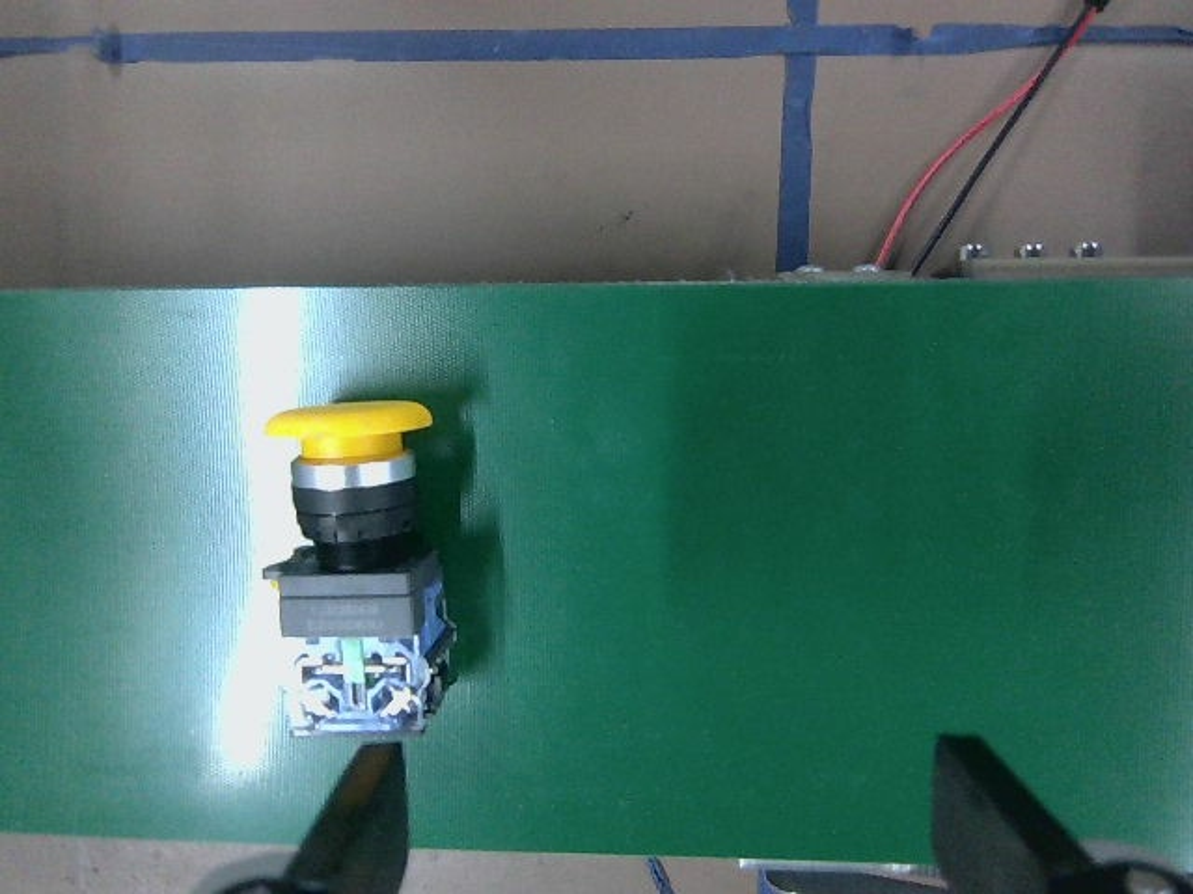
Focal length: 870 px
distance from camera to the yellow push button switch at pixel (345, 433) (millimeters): 203
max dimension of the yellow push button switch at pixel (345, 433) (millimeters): 32
